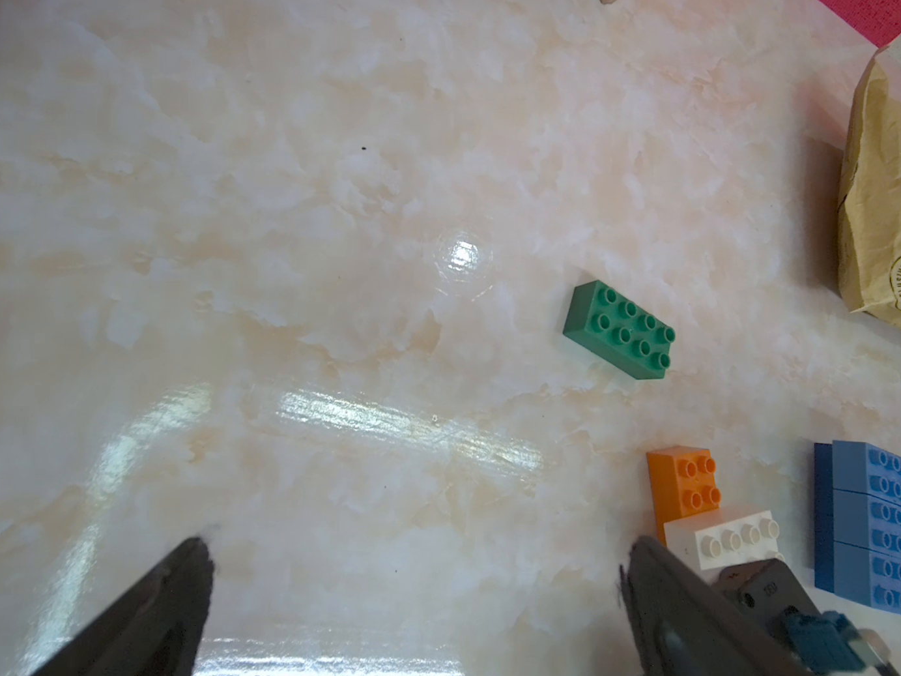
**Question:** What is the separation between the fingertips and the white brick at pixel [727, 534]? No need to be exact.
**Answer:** 23 centimetres

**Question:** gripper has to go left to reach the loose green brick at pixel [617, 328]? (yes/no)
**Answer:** no

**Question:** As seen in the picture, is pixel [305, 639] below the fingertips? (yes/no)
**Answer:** yes

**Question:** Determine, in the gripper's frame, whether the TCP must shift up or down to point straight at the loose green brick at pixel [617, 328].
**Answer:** down

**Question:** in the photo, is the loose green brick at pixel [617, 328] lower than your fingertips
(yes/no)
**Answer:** no

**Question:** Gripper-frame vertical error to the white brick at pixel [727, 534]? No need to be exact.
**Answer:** down by 12 centimetres

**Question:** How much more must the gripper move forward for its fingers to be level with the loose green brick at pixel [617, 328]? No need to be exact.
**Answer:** 16 centimetres

